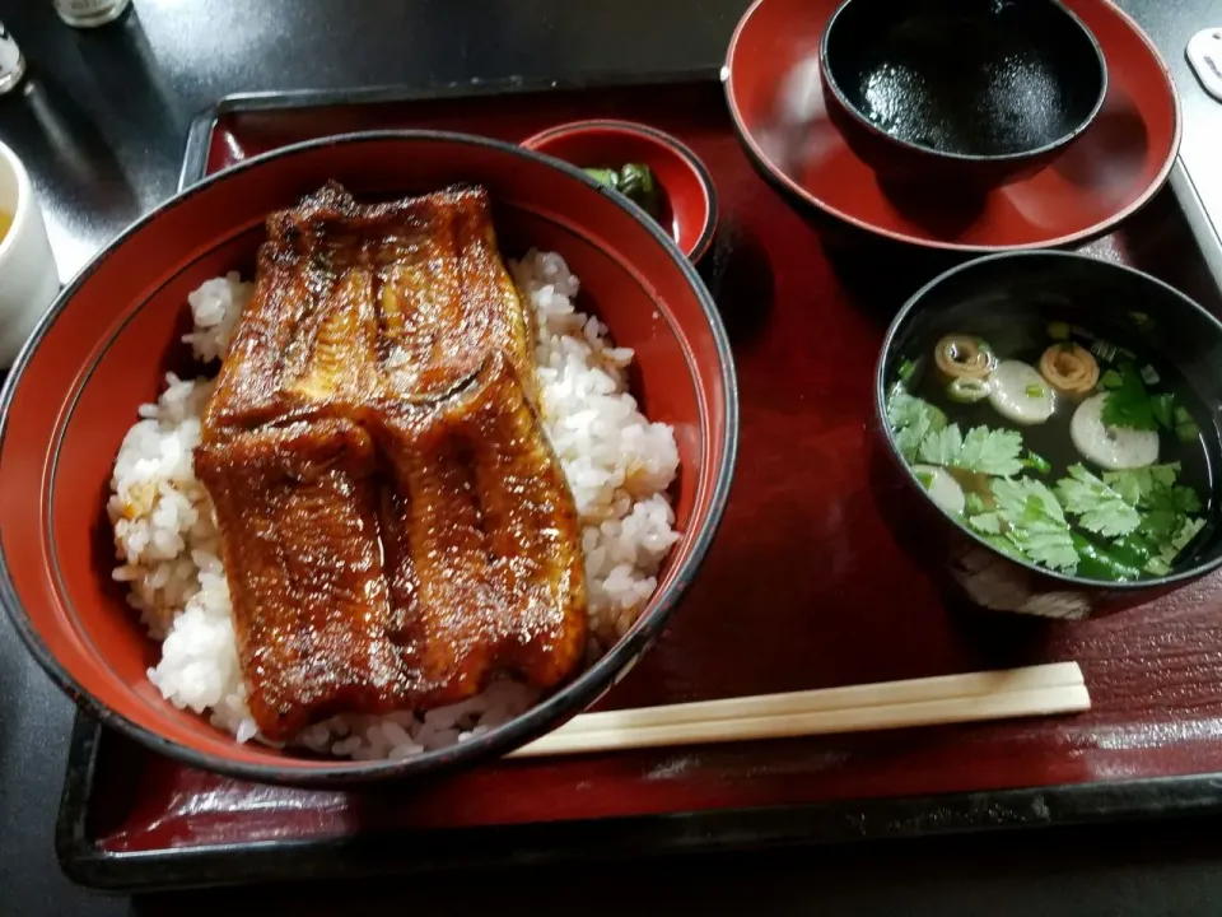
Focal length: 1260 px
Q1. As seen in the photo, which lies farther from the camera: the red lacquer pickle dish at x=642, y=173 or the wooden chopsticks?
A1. the red lacquer pickle dish

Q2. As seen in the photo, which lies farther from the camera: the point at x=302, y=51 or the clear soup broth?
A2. the point at x=302, y=51

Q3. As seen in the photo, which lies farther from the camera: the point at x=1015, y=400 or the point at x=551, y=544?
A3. the point at x=1015, y=400

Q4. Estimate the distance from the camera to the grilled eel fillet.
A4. approx. 354 mm

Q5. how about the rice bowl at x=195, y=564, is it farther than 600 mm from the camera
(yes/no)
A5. no

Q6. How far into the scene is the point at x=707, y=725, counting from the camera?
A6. approx. 360 mm

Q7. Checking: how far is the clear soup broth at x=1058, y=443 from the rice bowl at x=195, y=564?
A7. approx. 264 mm

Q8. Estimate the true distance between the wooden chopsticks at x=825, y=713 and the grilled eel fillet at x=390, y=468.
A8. approx. 142 mm

